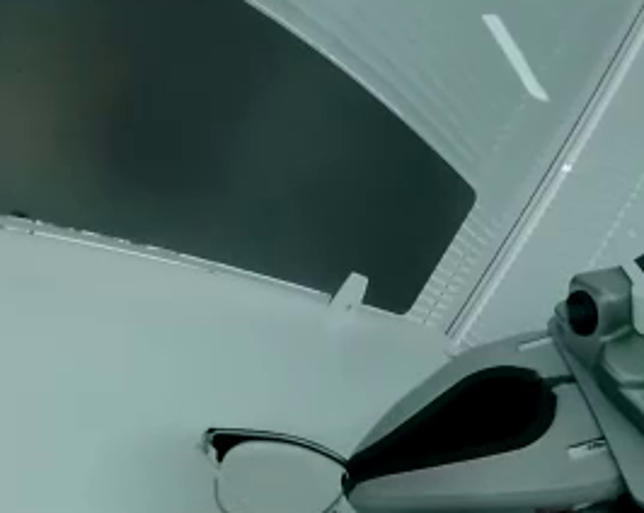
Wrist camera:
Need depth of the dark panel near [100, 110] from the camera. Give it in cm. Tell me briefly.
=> Roughly 30.7 cm.
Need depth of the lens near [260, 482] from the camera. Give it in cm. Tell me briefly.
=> Roughly 15.8 cm.
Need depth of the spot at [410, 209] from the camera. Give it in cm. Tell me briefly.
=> Roughly 53.6 cm.
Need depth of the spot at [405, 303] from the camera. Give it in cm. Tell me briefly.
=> Roughly 61.3 cm.
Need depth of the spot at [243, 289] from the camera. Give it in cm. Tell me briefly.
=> Roughly 40.8 cm.
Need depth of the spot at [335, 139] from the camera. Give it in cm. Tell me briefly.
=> Roughly 43.5 cm.
